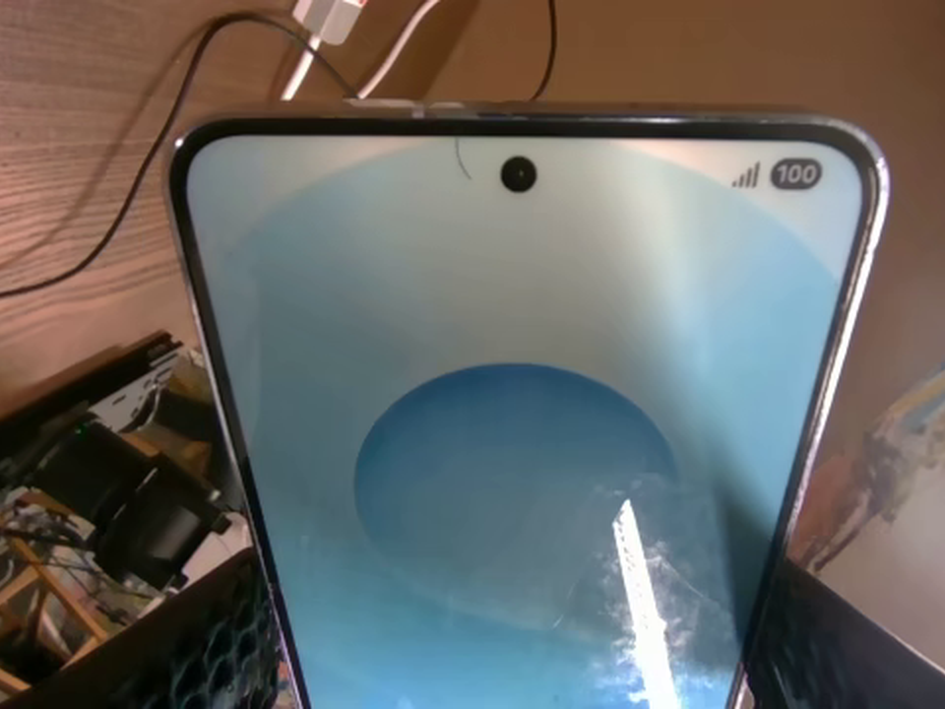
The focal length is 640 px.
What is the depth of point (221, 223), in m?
0.07
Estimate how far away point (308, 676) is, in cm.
9.5
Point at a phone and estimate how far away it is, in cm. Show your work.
Position in the image: (526, 298)
Edges: (221, 407), (827, 407)
Apparent size = 827 − 221 = 606 px
True size ≈ 7.1 cm
Depth = focal length × true size / apparent size = 640 × 7.1 / 606 = 7.5 cm
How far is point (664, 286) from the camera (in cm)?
6.8
